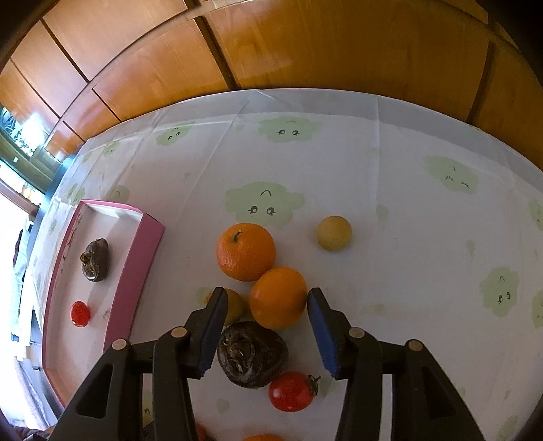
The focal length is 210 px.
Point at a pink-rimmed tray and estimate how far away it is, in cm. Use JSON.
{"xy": [112, 307], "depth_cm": 13.0}
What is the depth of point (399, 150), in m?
0.157
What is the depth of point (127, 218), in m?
0.198
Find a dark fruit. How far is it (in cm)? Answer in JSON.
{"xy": [251, 352], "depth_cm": 10.8}
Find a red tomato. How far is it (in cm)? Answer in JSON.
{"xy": [291, 392], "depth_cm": 9.5}
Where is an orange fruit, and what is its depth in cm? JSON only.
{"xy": [246, 248], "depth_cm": 12.4}
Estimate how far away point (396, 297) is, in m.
0.118
